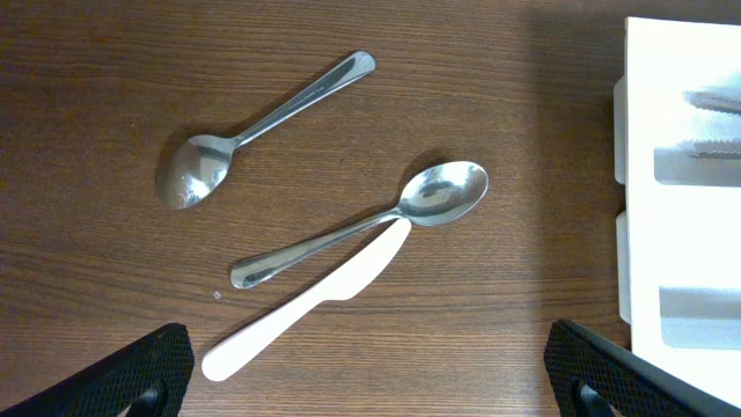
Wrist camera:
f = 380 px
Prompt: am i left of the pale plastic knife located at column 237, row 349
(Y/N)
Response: N.

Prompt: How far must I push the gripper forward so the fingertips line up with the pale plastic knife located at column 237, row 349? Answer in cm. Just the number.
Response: 12.2

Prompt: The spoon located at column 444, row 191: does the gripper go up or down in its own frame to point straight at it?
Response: down

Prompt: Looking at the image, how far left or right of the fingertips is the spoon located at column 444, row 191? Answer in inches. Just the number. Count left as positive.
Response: -2.1

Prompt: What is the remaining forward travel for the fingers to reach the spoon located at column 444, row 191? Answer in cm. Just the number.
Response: 18.5

